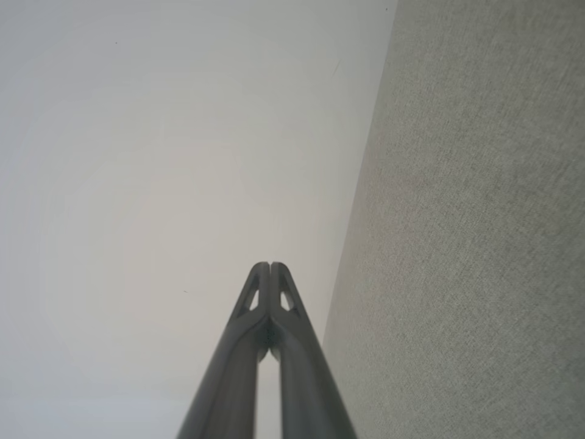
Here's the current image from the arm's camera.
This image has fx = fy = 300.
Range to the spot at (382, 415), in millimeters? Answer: 298 millimetres
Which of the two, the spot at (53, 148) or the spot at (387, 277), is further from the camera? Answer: the spot at (53, 148)
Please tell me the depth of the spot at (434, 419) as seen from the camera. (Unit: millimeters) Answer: 218 millimetres
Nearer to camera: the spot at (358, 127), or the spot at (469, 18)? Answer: the spot at (469, 18)
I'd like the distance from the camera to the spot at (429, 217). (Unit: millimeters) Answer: 225 millimetres
